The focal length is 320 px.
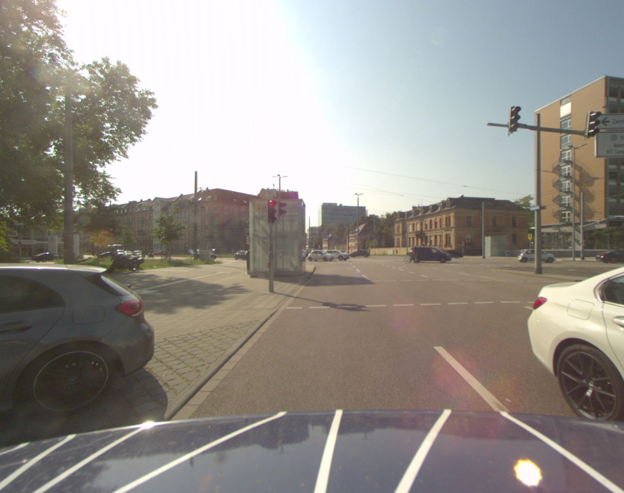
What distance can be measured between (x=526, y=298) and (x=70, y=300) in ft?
15.4

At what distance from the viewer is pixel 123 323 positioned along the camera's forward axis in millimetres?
3569

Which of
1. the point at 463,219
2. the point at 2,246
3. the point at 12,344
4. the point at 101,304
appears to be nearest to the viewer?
the point at 12,344

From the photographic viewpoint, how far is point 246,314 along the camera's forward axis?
8418 millimetres

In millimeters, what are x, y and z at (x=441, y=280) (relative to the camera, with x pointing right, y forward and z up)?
(6239, 14755, -1628)

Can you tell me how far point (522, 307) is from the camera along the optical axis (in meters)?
3.25

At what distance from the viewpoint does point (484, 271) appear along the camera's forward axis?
21222 mm

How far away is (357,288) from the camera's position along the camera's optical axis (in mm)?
12617

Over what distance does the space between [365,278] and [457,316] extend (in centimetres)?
941

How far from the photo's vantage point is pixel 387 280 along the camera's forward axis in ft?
50.6

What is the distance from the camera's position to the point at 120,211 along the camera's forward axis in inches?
892

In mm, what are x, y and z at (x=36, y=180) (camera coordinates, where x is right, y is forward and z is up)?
(-15680, 19962, 3747)

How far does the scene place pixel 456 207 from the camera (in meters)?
70.3

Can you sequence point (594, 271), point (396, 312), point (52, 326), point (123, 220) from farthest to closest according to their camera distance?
point (123, 220)
point (396, 312)
point (52, 326)
point (594, 271)

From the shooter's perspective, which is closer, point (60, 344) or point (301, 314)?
point (60, 344)

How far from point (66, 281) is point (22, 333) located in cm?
95

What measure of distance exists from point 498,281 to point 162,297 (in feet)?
46.9

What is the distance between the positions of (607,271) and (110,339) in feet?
15.5

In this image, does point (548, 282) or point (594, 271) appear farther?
point (548, 282)

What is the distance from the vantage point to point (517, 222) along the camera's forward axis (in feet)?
239

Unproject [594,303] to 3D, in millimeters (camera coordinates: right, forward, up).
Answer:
(2930, 3052, -588)

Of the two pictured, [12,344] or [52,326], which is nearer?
[12,344]

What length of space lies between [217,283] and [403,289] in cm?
918
